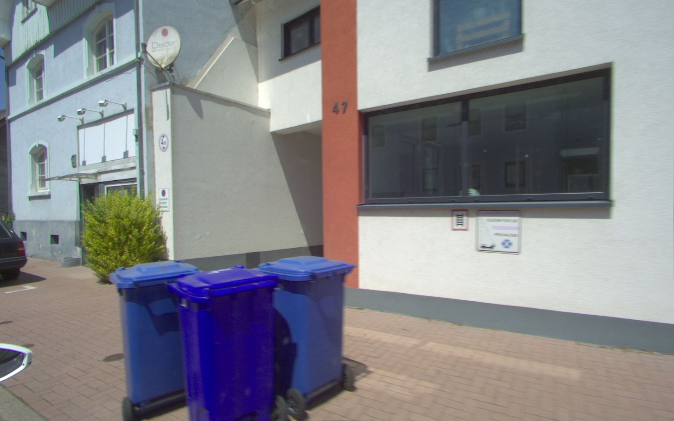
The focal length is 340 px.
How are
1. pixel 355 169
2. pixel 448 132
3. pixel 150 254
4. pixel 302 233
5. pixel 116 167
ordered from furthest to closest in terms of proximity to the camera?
pixel 302 233 > pixel 116 167 > pixel 150 254 > pixel 448 132 > pixel 355 169

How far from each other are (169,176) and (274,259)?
366 cm

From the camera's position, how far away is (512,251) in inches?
159

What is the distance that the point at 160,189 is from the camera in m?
8.04

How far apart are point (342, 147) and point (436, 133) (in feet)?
7.56

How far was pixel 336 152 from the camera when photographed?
5.32 metres

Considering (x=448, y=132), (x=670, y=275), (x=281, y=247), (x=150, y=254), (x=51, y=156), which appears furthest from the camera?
(x=51, y=156)

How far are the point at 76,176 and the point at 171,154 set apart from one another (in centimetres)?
322

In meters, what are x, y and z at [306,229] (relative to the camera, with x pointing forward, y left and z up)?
(11.22, 0.99, -0.38)

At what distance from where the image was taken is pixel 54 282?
25.0ft

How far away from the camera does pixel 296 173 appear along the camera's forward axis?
10.8 meters

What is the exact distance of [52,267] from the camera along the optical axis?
9511 mm

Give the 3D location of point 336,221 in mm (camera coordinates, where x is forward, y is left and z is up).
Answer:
(5361, 17, -71)

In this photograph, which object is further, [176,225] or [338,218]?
[176,225]

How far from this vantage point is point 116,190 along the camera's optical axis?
7.97m

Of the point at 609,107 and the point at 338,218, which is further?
the point at 338,218

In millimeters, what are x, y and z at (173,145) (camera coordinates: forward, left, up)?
(7793, 3697, 1546)

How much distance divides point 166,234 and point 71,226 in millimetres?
4559

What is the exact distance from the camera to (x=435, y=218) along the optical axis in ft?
14.9

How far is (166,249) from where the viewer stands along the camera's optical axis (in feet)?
26.1

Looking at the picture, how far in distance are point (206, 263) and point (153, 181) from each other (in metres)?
2.23

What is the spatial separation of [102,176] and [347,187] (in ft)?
24.9

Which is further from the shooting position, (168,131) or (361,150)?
(168,131)
